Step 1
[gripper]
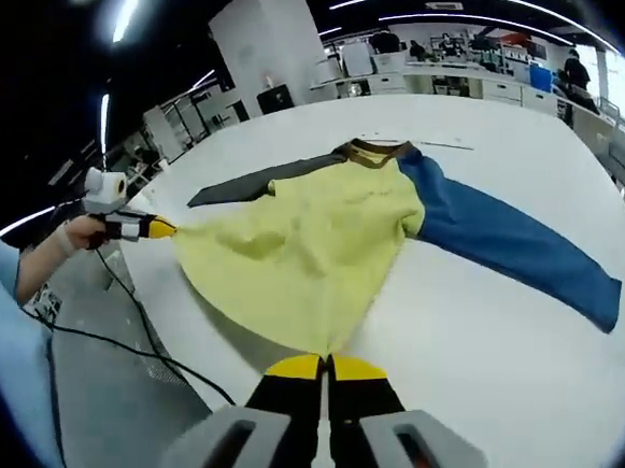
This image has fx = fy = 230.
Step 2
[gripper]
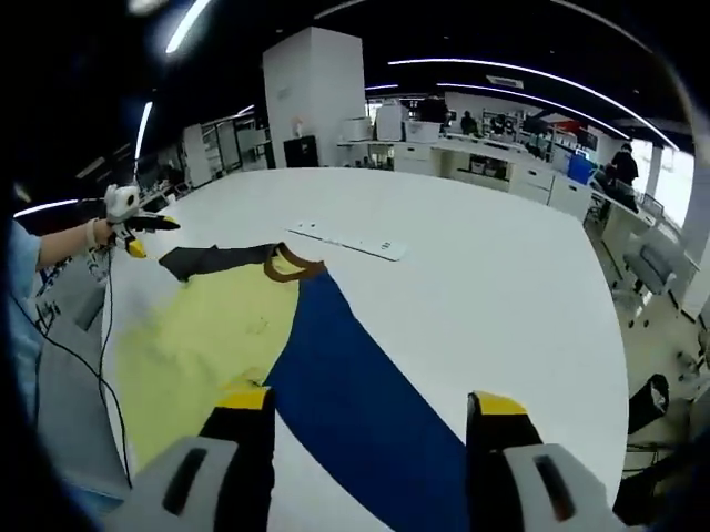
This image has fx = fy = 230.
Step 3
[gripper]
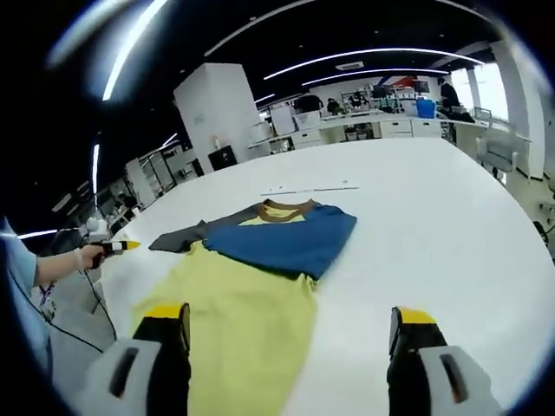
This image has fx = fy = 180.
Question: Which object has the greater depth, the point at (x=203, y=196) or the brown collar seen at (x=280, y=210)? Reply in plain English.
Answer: As for the point at (x=203, y=196) and the brown collar seen at (x=280, y=210), the farther away is the point at (x=203, y=196).

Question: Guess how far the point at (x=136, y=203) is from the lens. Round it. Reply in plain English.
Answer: Along the camera's viewing axis, the point at (x=136, y=203) is 4.0 m out.

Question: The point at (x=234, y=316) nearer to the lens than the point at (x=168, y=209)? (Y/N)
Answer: Y.

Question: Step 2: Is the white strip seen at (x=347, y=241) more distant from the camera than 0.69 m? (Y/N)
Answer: N.

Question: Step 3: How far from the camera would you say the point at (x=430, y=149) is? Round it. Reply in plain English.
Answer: The distance from the camera to the point at (x=430, y=149) is 0.5 m.

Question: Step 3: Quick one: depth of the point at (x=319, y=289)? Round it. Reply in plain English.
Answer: The camera depth at the point at (x=319, y=289) is 0.2 m.

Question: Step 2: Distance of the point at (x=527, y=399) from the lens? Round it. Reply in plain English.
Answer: The camera is separated from the point at (x=527, y=399) by 0.2 m.

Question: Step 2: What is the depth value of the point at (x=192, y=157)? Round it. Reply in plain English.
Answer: The range from the camera to the point at (x=192, y=157) is 4.0 m.

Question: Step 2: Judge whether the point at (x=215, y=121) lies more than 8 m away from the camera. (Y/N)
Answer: N.

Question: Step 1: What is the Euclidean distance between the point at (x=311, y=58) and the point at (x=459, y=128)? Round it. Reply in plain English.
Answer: Measured point to point, the point at (x=311, y=58) and the point at (x=459, y=128) are 2.9 m apart.

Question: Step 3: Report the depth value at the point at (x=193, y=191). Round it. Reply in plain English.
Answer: The camera's distance to the point at (x=193, y=191) comes out to 1.0 m.

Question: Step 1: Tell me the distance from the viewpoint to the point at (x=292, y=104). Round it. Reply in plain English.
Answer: The distance between the lens and the point at (x=292, y=104) is 2.5 m.

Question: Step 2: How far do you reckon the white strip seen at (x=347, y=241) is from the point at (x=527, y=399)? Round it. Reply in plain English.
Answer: The estimated distance from the point at (x=527, y=399) to the white strip seen at (x=347, y=241) is 0.4 m.

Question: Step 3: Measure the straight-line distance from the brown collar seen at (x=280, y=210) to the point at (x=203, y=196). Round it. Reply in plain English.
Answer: distance from the brown collar seen at (x=280, y=210) to the point at (x=203, y=196) is roughly 0.6 m

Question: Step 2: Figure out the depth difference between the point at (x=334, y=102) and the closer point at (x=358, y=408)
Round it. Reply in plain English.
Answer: The point at (x=334, y=102) is more remote from the camera than the point at (x=358, y=408) by 2.0 m.

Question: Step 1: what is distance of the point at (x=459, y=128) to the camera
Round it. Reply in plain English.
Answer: The range from the camera to the point at (x=459, y=128) is 0.4 m.

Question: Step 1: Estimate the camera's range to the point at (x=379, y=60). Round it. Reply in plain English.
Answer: Seen from the camera, the point at (x=379, y=60) lies at a depth of 1.7 m.

